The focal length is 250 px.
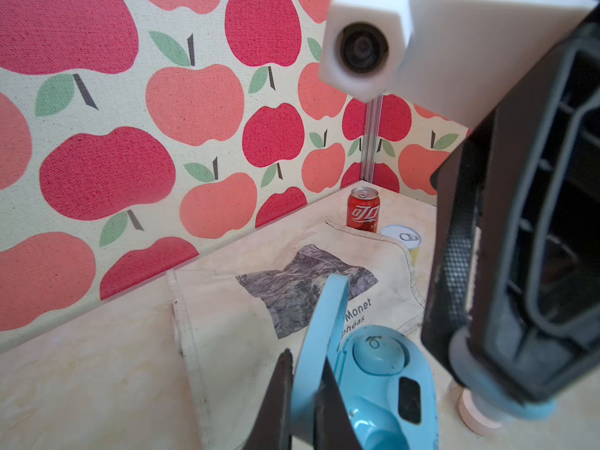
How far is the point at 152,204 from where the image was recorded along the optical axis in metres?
0.48

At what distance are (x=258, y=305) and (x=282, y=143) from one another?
440 millimetres

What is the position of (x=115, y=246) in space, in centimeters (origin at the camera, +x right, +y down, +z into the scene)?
(-33.7, 3.7, 46.4)

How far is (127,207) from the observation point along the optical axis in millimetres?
458

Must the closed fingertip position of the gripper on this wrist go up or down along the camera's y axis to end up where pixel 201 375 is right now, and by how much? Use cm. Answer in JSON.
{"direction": "down", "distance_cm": 9.1}

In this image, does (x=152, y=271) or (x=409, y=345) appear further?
(x=152, y=271)

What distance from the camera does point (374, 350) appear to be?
10.4cm

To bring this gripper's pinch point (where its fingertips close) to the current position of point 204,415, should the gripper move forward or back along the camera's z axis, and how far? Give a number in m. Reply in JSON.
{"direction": "forward", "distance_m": 0.154}

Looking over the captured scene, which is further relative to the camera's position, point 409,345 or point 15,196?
point 15,196

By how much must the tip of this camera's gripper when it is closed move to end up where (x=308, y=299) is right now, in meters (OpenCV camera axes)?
(0.009, 0.043, 0.238)

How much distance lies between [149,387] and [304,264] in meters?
0.26

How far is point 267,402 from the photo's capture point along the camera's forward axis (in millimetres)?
71

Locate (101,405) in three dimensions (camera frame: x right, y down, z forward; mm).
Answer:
(-242, 205, 312)

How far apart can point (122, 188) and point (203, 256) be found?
212 mm

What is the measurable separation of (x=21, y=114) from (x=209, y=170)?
271mm

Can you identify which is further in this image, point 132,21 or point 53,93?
point 132,21

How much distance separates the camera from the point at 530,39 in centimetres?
7.7

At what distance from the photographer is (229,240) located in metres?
0.62

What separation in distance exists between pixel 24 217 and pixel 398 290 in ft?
1.87

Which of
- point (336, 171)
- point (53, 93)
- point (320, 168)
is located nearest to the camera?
point (53, 93)

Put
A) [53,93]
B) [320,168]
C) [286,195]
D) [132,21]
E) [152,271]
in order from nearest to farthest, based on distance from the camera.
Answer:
[53,93] < [132,21] < [152,271] < [286,195] < [320,168]

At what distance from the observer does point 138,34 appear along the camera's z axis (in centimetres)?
39.2

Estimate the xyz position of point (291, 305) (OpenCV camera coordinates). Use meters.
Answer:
(-0.010, 0.095, 0.323)

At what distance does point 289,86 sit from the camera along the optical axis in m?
0.60

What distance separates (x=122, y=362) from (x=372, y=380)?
0.40 metres

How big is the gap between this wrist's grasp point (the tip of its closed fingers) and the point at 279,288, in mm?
259

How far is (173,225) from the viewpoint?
0.52 metres
